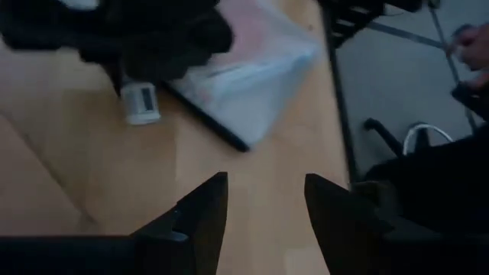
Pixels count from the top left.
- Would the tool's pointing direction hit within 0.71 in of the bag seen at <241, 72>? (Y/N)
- N
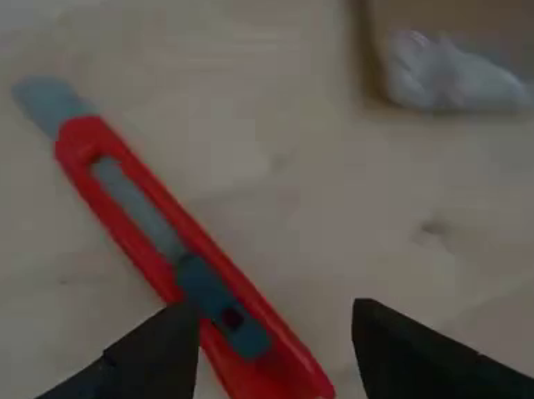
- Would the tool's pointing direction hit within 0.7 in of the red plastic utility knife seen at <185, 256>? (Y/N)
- N
